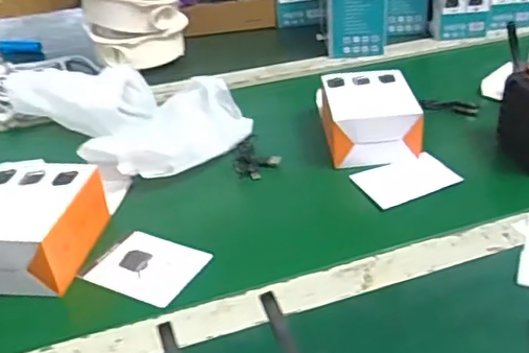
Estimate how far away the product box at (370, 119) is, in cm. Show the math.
Edges: (318, 114), (424, 114)
Physical size ≈ 12.2 cm
Size in pixels = 424 - 318 = 106 px
Focal length ≈ 580 px
Distance from the camera = focal length · physical size / size in pixels = 580 · 12.2 / 106 = 66.8 cm
